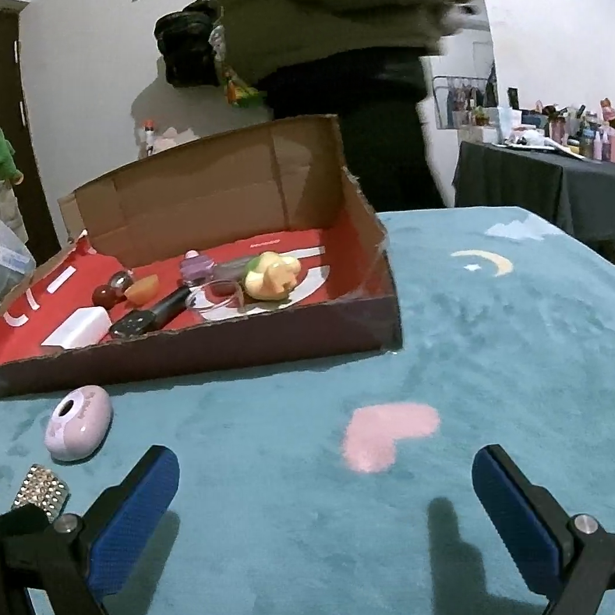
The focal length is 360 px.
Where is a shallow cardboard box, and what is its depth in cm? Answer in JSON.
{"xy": [207, 349], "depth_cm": 19.8}
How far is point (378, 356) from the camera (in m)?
0.207
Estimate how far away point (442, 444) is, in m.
0.150
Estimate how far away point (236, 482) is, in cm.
14.9
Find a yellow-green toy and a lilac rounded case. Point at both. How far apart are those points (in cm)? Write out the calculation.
Yellow-green toy: at (272, 275), depth ≈ 25.3 cm
Lilac rounded case: at (80, 423), depth ≈ 16.1 cm
Difference in the image plane ≈ 13.5 cm
Depth difference = 25.3 − 16.1 = 9.2 cm
Straight-line distance = √(difference in the image plane² + depth difference²) = √(13.5² + 9.2²) = 16.3 cm
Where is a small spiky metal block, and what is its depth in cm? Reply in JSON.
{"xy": [42, 491], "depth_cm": 12.4}
